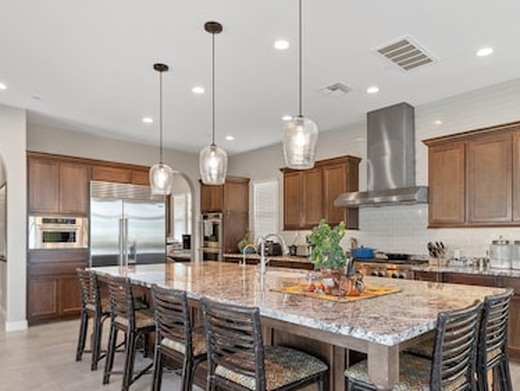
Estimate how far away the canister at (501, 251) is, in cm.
427.3
